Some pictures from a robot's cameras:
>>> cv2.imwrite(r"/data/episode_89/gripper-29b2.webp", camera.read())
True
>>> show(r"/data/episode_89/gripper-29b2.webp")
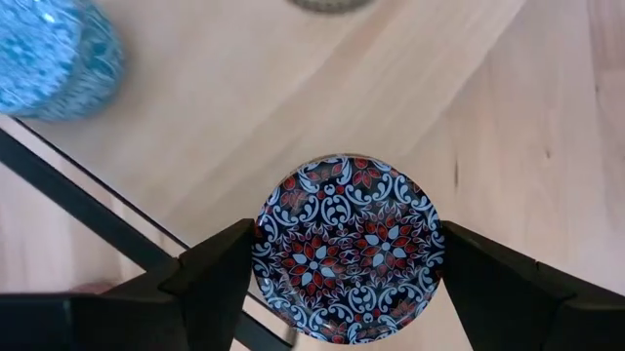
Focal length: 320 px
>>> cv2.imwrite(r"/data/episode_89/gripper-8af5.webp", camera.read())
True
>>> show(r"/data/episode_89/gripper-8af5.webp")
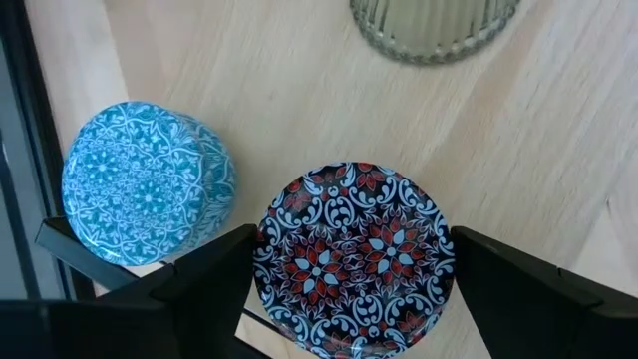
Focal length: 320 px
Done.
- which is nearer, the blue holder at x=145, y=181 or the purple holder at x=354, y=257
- the purple holder
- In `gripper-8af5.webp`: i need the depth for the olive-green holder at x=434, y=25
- 13.2 cm
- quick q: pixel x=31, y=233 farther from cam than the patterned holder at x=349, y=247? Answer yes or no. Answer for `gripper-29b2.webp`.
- yes
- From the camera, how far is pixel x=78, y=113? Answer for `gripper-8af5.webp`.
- 35.6 cm
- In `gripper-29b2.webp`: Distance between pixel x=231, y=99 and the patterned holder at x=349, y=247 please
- 9.9 cm
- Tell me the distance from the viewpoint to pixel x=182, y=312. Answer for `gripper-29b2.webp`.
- 6.0 cm
